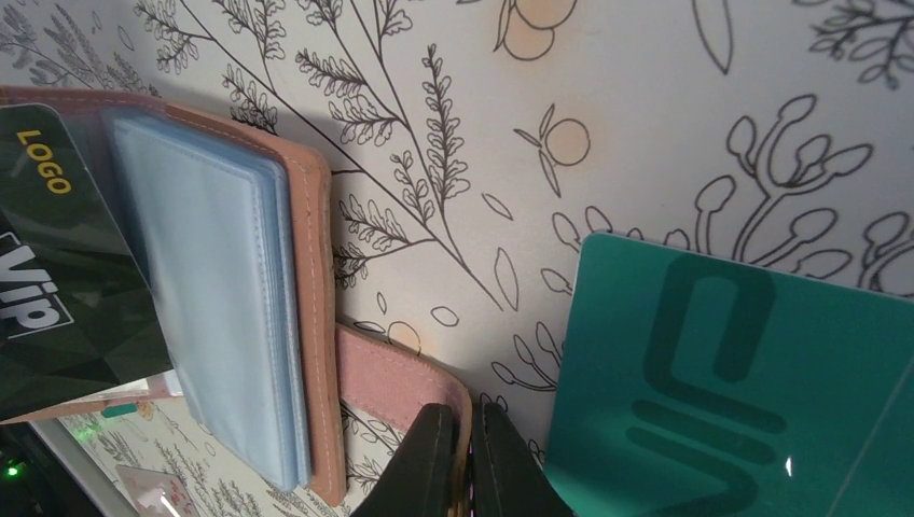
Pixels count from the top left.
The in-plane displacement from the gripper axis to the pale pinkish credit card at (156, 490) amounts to 15.9 cm to the left and 13.5 cm down.
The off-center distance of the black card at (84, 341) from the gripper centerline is 10.7 cm to the left.
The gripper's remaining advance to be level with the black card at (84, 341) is 3.1 cm.
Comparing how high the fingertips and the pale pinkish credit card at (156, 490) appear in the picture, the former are higher.
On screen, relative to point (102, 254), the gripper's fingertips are lower.
